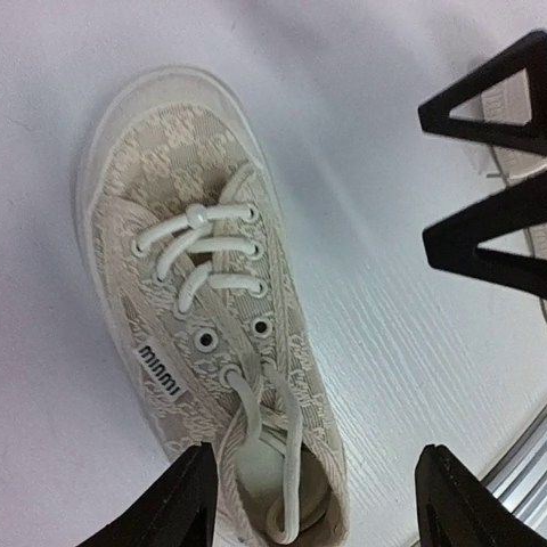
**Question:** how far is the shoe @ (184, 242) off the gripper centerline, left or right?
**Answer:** Estimate: 5.4 centimetres to the left.

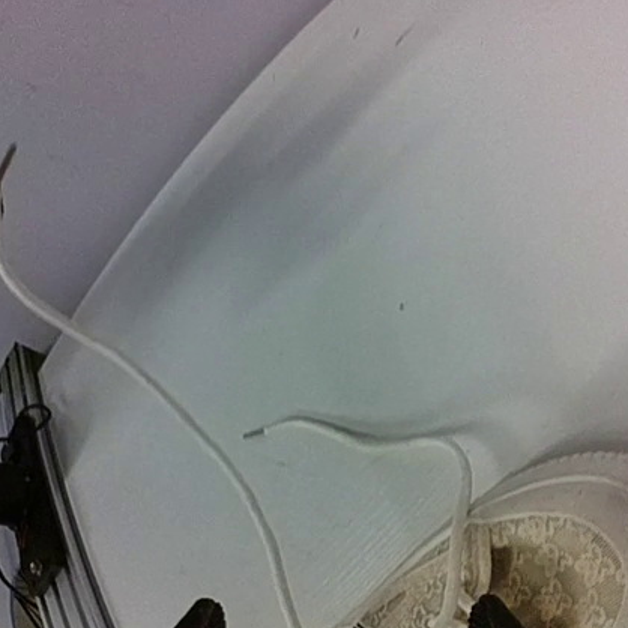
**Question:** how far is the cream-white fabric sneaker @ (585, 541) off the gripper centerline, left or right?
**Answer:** Estimate: 8.3 centimetres to the right.

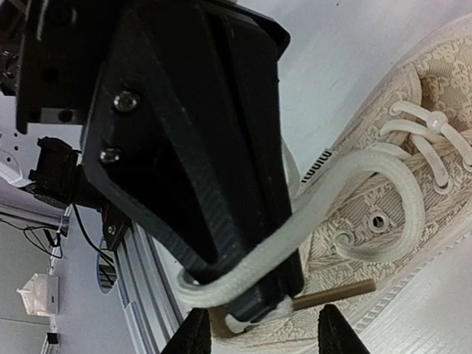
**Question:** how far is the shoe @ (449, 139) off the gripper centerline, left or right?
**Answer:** Estimate: 7.5 centimetres to the right.

